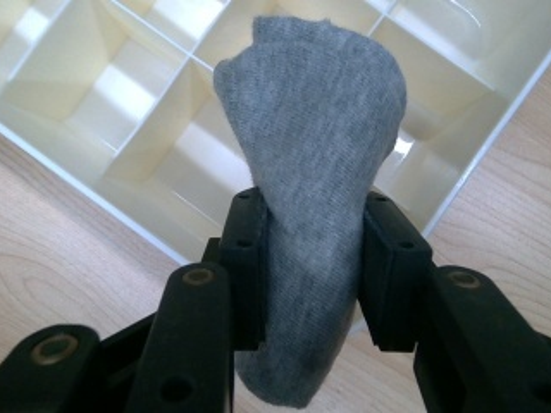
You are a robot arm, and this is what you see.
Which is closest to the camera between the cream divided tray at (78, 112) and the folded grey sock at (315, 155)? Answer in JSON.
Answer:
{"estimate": "folded grey sock"}
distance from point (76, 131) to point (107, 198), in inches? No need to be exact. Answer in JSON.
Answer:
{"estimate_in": 4}
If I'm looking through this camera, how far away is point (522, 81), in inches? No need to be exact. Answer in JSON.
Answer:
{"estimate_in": 5}
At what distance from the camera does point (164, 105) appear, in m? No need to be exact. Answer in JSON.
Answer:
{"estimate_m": 0.17}
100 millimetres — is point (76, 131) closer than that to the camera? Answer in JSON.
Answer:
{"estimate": false}
